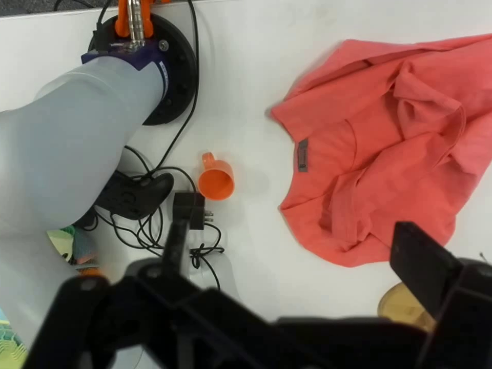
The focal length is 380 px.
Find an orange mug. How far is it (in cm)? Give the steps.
Position in the image: (216, 183)
Edge pixels: (213, 200), (220, 159)
Apparent span = √((220 − 213)² + (200 − 159)²) = 42 px
Actual span ≈ 6.7 cm
Depth = focal length × actual span ÷ apparent span = 380 × 6.7 ÷ 42 = 60.6 cm
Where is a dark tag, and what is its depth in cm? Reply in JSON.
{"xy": [302, 156], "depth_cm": 57.8}
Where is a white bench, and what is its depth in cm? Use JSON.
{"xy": [261, 66], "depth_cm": 52.6}
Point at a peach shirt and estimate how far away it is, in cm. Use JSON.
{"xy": [398, 149], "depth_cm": 52.6}
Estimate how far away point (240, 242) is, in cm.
69.5
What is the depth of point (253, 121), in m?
0.569
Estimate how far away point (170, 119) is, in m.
0.573
